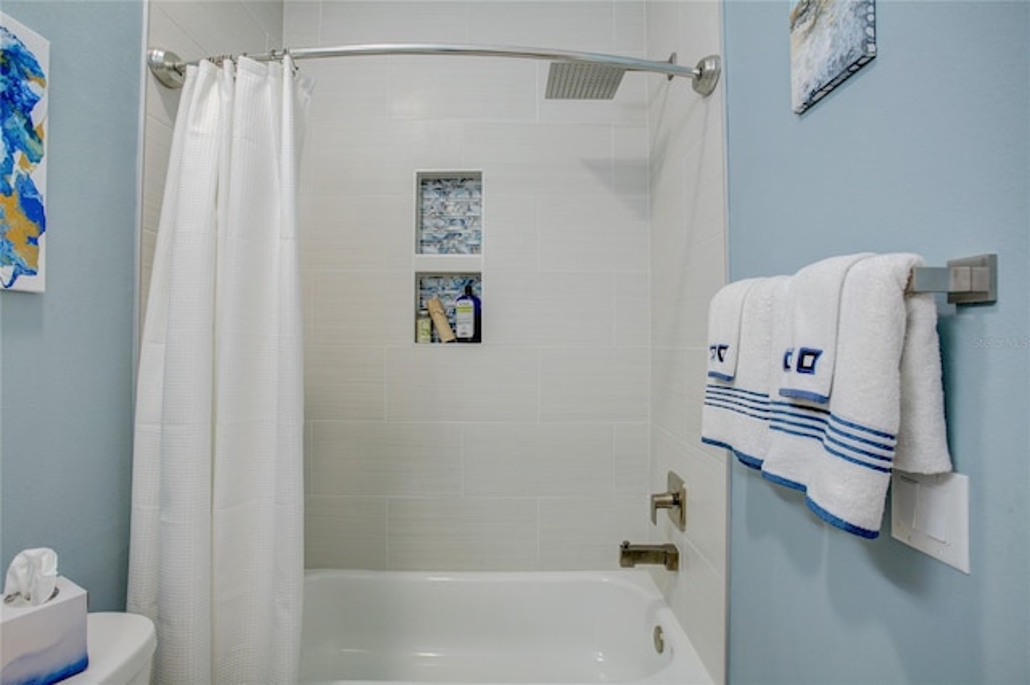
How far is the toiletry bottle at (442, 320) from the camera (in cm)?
177.8
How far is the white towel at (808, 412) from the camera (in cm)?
66.9
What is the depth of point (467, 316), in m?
1.759
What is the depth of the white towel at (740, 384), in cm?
80.8
